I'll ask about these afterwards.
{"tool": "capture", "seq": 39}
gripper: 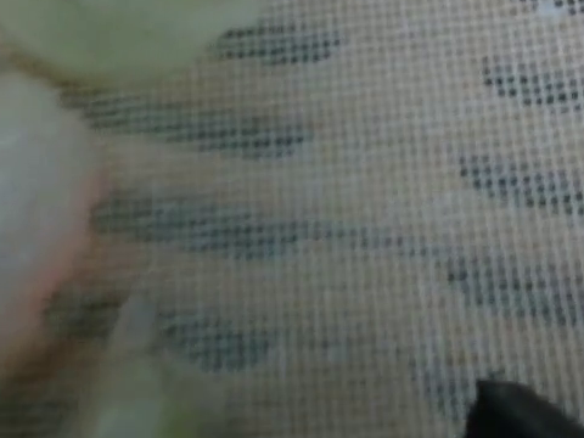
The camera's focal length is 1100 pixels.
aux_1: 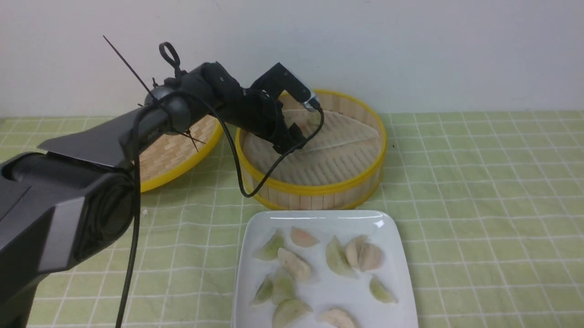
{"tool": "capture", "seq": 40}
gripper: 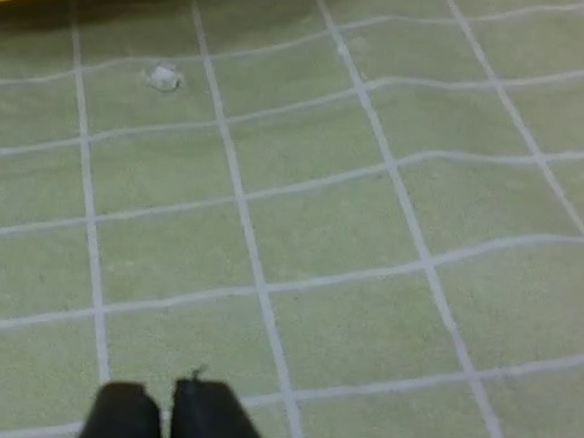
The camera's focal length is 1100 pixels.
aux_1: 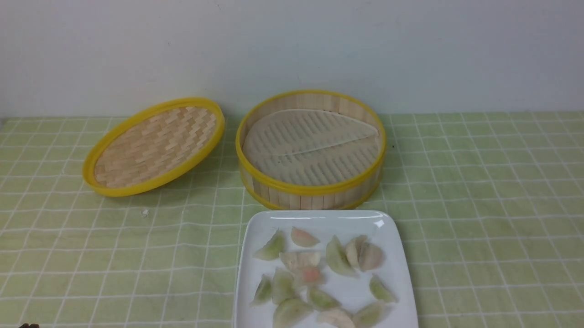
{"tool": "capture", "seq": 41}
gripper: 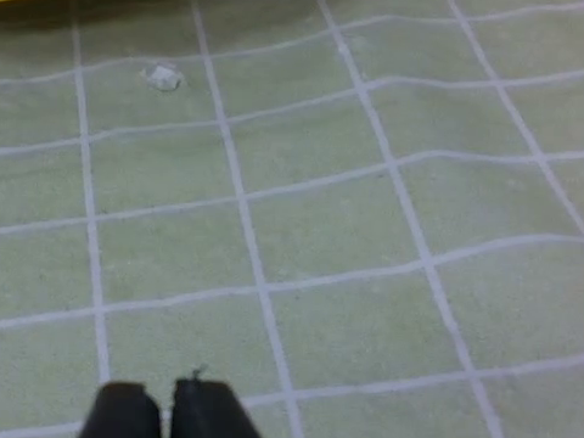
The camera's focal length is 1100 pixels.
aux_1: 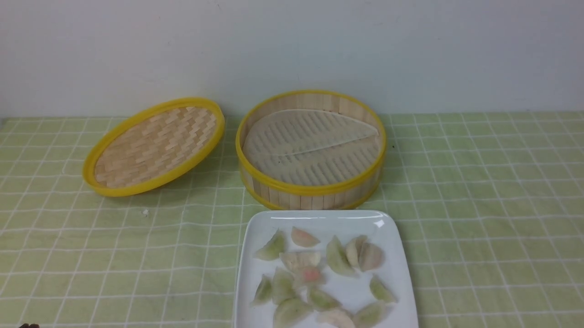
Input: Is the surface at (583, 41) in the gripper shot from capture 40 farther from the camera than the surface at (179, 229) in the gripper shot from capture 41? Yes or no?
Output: Yes
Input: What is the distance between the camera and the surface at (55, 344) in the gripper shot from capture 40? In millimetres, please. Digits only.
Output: 304
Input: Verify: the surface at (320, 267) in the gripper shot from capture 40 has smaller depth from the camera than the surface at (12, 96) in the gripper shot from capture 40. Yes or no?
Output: Yes
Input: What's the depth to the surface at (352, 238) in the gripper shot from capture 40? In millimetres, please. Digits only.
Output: 334
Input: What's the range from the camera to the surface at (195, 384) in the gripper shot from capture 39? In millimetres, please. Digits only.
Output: 129
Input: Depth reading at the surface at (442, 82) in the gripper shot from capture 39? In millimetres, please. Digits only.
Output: 145
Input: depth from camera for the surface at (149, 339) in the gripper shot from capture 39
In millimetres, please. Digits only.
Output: 131
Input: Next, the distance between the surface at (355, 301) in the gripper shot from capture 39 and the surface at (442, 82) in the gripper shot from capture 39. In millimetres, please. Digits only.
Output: 32
